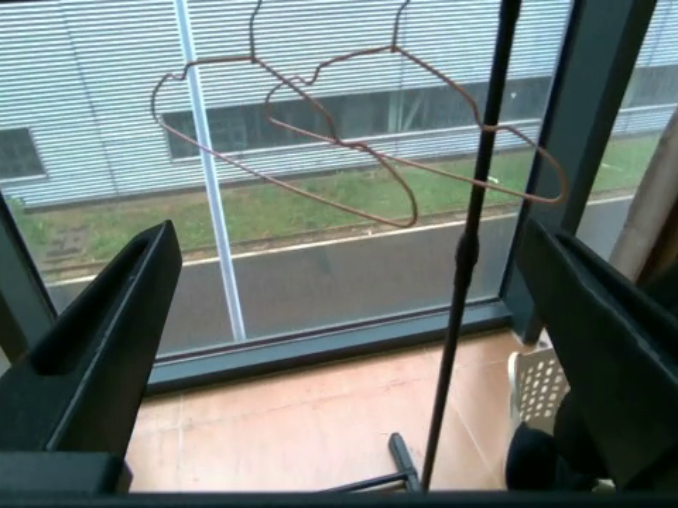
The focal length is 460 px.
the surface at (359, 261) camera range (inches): 55.3
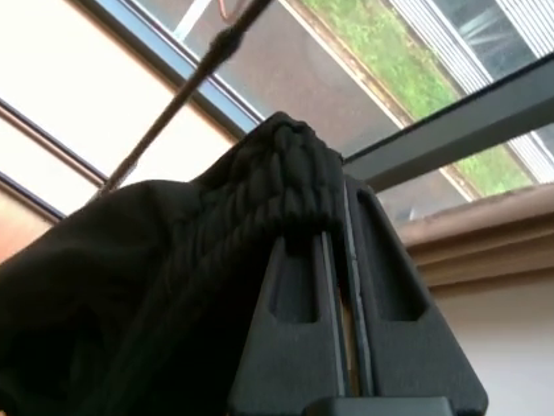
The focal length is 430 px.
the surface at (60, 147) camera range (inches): 45.2
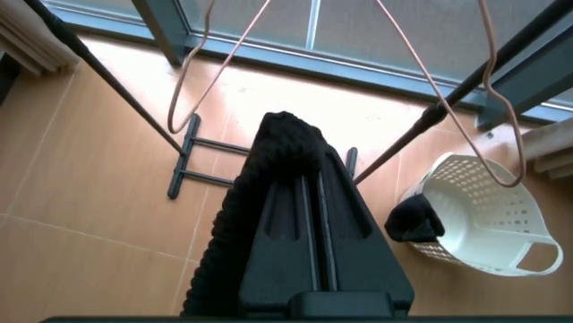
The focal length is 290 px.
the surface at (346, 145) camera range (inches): 51.6
